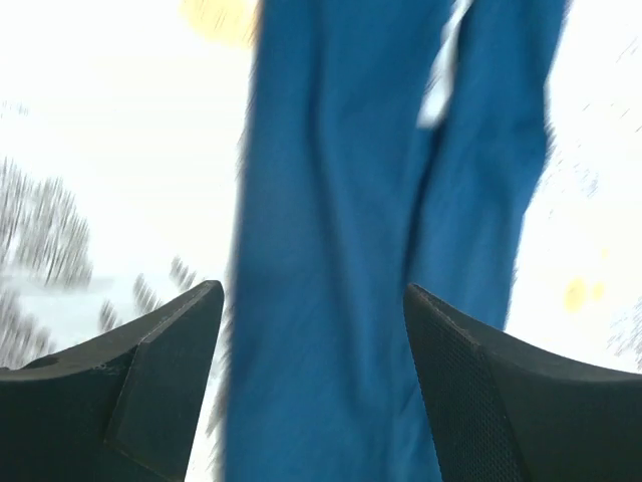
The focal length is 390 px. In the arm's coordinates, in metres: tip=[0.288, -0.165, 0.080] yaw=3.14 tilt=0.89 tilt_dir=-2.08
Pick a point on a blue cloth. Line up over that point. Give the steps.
Blue cloth: at (364, 205)
Spot straight below the gripper: (251, 266)
Gap right in the image ≈ 0.065 m
Gap up in the image ≈ 0.030 m
Image right, in the arm's axes = (cos(yaw), sin(yaw)) = (cos(3.14), sin(3.14)) = (-1.000, 0.002)
Image up, in the arm's axes = (-sin(yaw), cos(yaw)) = (-0.002, -1.000)
Move = gap right × image right + gap up × image up = 0.065 × (-1.000, 0.002) + 0.030 × (-0.002, -1.000) = (-0.065, -0.030) m
New position = tip + move = (0.288, -0.165) + (-0.065, -0.030) = (0.223, -0.195) m
Distance to move = √((-0.065)² + (-0.030)²) = 0.072 m
Lined up to begin with (within 0.02 m)? 0.072 ≥ 0.02, so no
